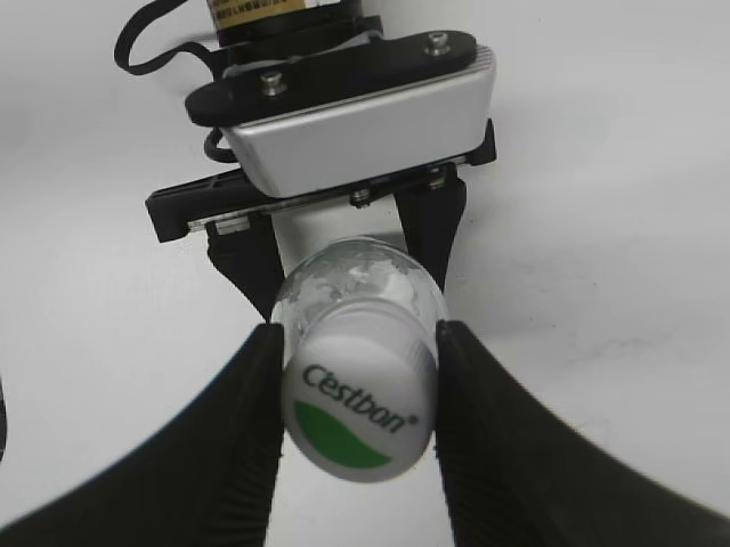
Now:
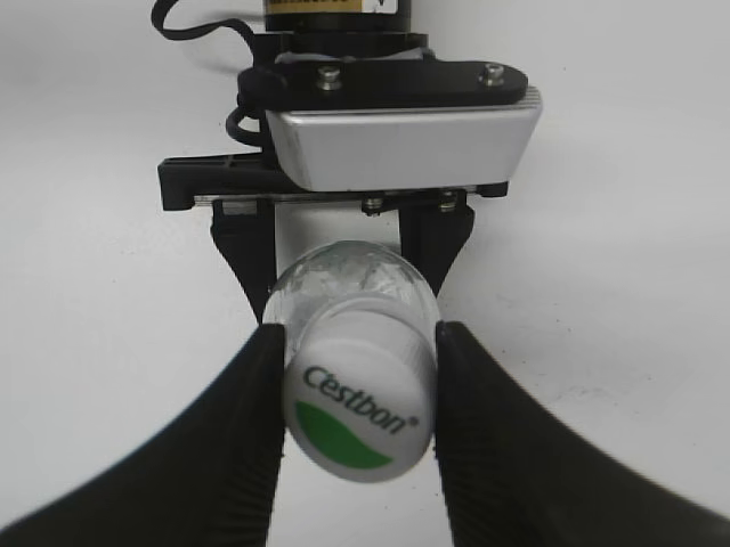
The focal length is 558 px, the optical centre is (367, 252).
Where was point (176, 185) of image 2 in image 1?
[167, 215]
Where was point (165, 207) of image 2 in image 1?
[161, 239]
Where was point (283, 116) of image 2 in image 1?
[234, 130]
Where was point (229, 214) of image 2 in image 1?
[224, 234]
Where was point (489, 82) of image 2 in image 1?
[436, 52]
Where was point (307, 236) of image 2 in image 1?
[311, 240]
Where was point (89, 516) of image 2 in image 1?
on the gripper
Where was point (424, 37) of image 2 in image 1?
[375, 19]
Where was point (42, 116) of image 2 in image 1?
[37, 174]
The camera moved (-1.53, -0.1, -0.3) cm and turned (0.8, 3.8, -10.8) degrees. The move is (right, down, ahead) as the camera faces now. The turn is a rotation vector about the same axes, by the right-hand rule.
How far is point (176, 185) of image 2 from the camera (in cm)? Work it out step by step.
Match in image 1: (167, 215)
Lens distortion: small
Corrected for the turn = (167, 215) rotated by (-0.8, -3.8, 10.8) degrees = (135, 181)
Parallax in x = 135 − 176 = -41 px
Pixels from centre = 135 − 367 = -232 px
Depth = (focal length × move right − pixels from centre × move ahead) / parallax = (558 × (-1.53) − (-232) × (-0.3)) / (-41) = (-853.74 − 69.6) / (-41) = -923.34 / (-41) = 22.5 cm
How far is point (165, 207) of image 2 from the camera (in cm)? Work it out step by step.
Match in image 1: (161, 239)
Lens distortion: small
Corrected for the turn = (161, 239) rotated by (-0.8, -3.8, 10.8) degrees = (124, 204)
Parallax in x = 124 − 165 = -41 px
Pixels from centre = 124 − 367 = -243 px
Depth = (focal length × move right − pixels from centre × move ahead) / parallax = (558 × (-1.53) − (-243) × (-0.3)) / (-41) = (-853.74 − 72.9) / (-41) = -926.64 / (-41) = 22.6 cm
